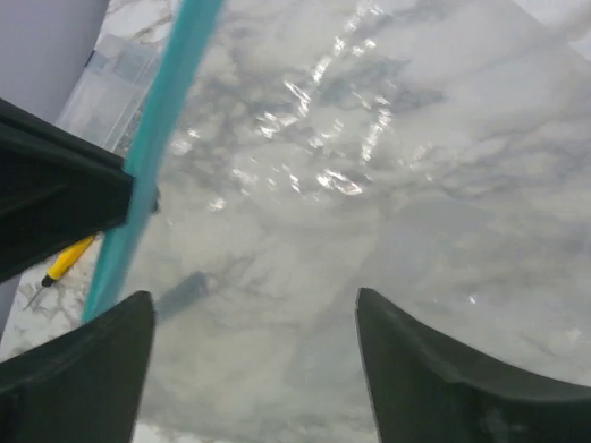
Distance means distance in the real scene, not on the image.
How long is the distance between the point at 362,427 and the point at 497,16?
34.4cm

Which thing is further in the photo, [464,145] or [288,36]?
[288,36]

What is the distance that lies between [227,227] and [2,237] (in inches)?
11.62

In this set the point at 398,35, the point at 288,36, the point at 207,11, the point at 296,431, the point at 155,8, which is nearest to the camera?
the point at 207,11

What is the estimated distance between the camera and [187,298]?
446 millimetres

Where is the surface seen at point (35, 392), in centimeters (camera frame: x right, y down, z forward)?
(-4.4, 2.9, 7.1)

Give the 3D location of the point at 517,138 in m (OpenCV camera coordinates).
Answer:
(0.164, -0.061, 0.338)

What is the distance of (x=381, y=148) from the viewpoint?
0.390 metres

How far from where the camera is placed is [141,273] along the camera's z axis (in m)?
0.489

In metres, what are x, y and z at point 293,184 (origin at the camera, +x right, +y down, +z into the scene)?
(-0.003, -0.035, 0.425)

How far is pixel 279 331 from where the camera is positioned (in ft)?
1.261

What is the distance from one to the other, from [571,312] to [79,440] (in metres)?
0.299

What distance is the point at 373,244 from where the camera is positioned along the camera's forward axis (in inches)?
14.47

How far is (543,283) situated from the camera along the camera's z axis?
11.84 inches

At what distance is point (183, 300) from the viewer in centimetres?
44.9

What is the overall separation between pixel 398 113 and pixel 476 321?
0.605 feet

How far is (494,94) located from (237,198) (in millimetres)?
246

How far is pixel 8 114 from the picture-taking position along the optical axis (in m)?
0.150

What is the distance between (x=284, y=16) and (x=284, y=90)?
0.096m

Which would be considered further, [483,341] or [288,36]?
[288,36]

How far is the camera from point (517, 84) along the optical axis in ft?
1.152

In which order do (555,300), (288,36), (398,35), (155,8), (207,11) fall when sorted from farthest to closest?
(155,8), (288,36), (398,35), (555,300), (207,11)

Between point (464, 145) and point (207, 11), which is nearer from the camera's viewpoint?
point (207, 11)
